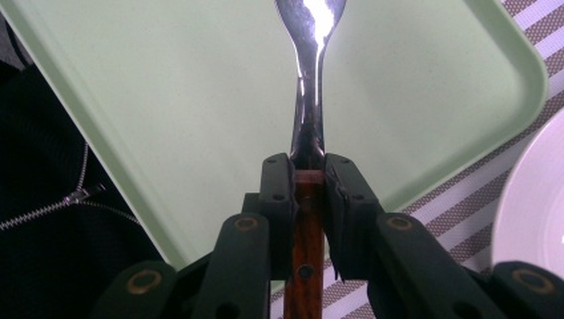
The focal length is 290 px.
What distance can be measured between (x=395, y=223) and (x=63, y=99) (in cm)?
23.1

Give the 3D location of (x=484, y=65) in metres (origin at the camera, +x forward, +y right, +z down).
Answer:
(0.188, 0.133, -0.061)

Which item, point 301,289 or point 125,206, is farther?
point 125,206

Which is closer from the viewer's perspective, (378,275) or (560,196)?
(378,275)

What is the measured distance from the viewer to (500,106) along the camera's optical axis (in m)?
0.187

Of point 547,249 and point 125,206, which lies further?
point 125,206

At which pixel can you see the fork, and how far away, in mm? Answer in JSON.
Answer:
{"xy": [313, 80], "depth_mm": 94}

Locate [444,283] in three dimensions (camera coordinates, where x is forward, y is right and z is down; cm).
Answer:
(5.0, 2.9, 2.2)

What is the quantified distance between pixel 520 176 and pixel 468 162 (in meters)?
0.026

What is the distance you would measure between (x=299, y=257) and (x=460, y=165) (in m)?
0.140

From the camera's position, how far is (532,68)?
0.580ft

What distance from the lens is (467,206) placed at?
19.2 centimetres

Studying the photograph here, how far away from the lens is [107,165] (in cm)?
19.7

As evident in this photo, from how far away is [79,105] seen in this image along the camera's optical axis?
20.7cm

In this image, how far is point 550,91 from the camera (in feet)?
0.613

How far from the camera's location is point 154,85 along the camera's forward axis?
0.207 meters

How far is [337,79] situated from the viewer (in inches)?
7.74

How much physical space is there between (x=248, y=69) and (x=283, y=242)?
15.3cm
